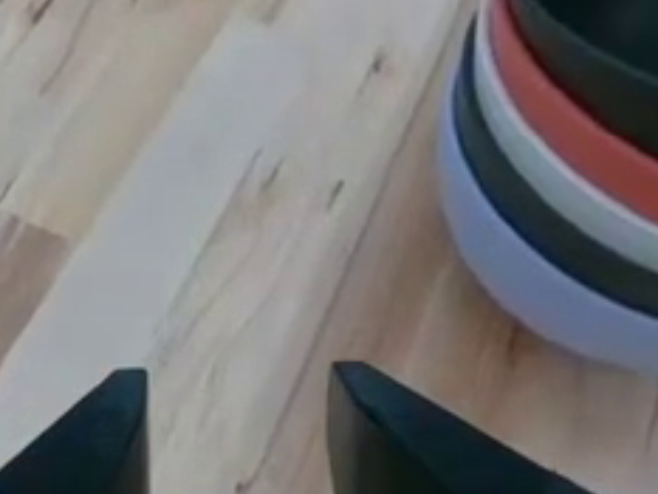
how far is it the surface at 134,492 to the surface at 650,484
They're about 29.7 cm apart.

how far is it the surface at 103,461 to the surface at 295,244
They're about 29.4 cm apart.

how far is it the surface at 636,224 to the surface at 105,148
They're about 21.3 cm apart.

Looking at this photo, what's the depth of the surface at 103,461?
Depth: 7.6 cm.

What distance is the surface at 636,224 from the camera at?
The camera is 25.8 cm from the surface at 636,224.

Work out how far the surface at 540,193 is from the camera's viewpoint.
Somewhere near 27.1 cm.

